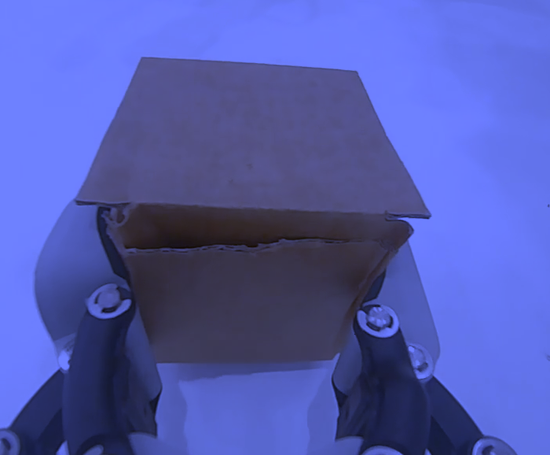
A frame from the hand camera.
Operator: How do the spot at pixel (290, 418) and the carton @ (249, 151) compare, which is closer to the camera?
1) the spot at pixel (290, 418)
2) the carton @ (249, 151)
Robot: 2
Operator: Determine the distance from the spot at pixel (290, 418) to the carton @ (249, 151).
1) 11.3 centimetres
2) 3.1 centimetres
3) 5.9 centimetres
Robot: 1
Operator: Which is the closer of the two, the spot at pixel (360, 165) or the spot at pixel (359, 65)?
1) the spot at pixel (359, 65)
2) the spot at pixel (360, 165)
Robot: 2
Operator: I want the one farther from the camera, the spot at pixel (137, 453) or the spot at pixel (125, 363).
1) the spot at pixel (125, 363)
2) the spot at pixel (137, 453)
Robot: 1
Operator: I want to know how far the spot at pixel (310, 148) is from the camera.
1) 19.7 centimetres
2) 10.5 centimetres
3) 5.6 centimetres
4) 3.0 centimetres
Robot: 2
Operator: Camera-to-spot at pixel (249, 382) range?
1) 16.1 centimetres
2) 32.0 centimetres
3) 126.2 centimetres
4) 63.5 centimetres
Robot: 1
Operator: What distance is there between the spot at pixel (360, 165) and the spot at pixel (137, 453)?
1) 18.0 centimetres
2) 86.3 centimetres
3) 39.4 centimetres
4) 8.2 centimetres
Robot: 4
